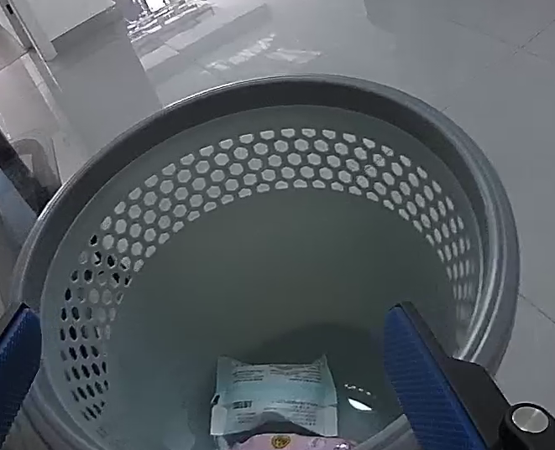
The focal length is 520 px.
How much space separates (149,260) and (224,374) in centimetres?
13.6

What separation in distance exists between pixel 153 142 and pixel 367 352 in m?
0.238

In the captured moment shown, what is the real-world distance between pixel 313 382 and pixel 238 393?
0.066 m

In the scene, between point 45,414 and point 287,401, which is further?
point 287,401

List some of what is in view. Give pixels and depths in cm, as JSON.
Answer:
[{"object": "pale blue packet", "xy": [275, 390], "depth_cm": 42.7}, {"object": "pink wrapper", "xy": [288, 447], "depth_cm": 39.6}, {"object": "grey perforated trash basket", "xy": [485, 202], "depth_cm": 22.7}]

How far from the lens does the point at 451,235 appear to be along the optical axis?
29.0cm

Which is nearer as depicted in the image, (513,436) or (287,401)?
(513,436)

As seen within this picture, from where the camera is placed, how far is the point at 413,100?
28.3cm

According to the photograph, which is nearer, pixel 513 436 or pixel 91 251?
pixel 513 436

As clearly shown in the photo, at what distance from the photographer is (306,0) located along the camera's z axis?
6.503 feet

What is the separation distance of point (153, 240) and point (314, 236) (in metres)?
0.120

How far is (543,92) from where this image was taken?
1.318m

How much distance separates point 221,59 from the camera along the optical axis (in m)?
1.827

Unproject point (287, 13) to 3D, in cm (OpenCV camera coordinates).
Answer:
(5.5, -84.0, 194.7)

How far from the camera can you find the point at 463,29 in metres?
1.603

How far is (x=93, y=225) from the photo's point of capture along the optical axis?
322 mm

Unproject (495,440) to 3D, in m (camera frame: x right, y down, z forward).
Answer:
(0.037, 0.036, 0.075)

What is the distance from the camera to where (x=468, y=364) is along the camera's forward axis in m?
0.094
